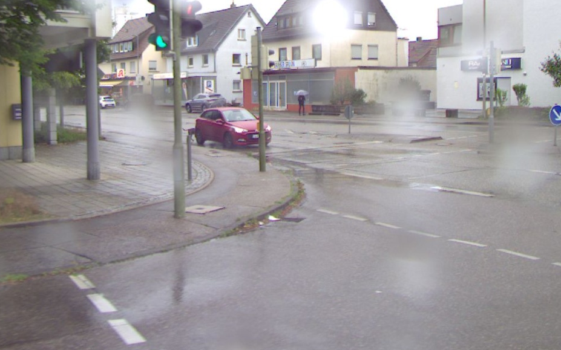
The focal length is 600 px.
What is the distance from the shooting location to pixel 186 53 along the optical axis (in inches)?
2574

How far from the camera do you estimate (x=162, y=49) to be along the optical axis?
8037mm

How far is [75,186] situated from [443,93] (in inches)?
1281

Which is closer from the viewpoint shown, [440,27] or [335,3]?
[440,27]

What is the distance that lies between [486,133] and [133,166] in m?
12.3

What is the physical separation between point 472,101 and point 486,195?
2869 centimetres

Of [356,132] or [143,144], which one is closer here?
[143,144]

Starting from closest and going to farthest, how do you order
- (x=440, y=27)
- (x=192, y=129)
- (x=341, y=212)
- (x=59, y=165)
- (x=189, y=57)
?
(x=341, y=212)
(x=59, y=165)
(x=192, y=129)
(x=440, y=27)
(x=189, y=57)

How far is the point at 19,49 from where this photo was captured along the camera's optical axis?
7.92 meters

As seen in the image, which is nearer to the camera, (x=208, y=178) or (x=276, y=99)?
(x=208, y=178)

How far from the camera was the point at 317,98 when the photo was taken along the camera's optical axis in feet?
153

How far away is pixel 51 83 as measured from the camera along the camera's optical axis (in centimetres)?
2255

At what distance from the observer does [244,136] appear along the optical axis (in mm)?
22058

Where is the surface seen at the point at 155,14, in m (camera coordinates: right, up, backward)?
(-1.78, 2.18, -8.18)

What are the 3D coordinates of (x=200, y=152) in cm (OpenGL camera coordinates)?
(-257, 67, -1876)

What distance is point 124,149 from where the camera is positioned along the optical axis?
1918 centimetres

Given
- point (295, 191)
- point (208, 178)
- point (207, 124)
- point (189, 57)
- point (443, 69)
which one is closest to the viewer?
point (295, 191)

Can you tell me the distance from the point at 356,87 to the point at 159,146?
89.4 feet

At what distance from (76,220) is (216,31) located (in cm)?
5682

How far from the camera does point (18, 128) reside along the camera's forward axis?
53.4ft

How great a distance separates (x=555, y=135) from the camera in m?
18.9

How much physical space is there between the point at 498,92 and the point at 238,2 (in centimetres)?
3535

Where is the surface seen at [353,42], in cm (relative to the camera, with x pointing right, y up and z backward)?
(605, 1069, -4972)
